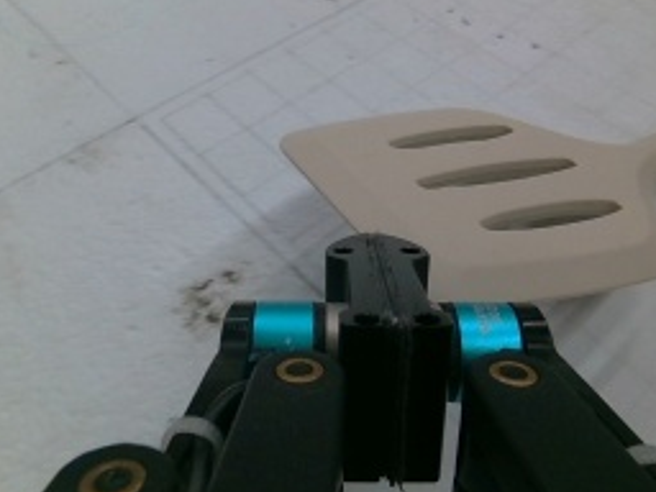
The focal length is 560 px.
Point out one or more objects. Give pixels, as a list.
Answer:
- blade (490, 198)

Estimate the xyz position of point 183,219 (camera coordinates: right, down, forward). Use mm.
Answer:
(-45, -8, 172)

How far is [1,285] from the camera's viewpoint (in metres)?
0.157

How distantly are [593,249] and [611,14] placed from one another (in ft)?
0.515

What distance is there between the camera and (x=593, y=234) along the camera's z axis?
0.459 feet

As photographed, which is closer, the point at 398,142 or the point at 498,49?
the point at 398,142

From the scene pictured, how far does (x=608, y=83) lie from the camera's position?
0.701 ft

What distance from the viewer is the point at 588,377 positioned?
14.4cm

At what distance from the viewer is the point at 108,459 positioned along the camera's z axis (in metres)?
0.057

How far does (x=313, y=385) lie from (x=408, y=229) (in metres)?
0.079

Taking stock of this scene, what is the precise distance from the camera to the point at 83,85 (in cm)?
20.8

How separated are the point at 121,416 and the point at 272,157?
9.5 centimetres

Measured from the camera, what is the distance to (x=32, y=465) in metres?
0.128

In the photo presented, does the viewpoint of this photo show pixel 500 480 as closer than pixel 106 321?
Yes

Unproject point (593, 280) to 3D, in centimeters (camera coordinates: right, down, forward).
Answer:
(6.4, 0.8, 13.4)

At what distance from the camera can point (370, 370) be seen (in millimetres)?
79

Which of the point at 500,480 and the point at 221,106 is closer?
the point at 500,480

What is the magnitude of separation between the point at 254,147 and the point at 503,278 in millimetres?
98
